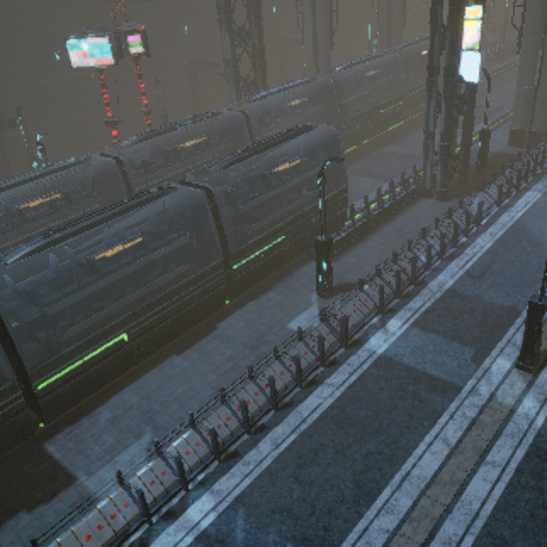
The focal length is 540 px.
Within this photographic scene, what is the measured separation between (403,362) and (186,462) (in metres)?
7.65

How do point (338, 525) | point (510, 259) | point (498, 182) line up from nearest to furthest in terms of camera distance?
point (338, 525)
point (510, 259)
point (498, 182)

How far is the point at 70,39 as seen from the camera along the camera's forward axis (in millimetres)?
26722

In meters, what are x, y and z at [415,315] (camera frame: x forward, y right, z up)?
(19.95, 5.08, -1.50)

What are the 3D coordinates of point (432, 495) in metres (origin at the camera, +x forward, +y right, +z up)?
(13.44, 3.83, -5.40)

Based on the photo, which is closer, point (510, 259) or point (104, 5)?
point (510, 259)

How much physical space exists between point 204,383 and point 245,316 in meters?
3.82

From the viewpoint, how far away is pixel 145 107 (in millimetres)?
30569

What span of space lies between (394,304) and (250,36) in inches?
839

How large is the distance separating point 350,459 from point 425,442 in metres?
2.11

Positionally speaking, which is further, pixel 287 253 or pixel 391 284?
pixel 287 253

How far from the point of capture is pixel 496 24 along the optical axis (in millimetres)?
79438

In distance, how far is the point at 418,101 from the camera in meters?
42.8

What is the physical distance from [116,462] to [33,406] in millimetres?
3593

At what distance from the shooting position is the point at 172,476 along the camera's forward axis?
1400 centimetres

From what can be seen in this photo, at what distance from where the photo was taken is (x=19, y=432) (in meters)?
15.7

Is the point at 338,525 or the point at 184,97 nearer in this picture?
the point at 338,525

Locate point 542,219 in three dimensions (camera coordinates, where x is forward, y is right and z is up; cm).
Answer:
(2557, 1230, 246)

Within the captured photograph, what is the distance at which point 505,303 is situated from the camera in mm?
20145

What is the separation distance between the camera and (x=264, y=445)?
15174 mm

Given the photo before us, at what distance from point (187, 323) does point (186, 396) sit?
3549mm

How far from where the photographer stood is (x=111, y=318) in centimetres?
1767

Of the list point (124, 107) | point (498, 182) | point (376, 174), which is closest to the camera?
point (498, 182)
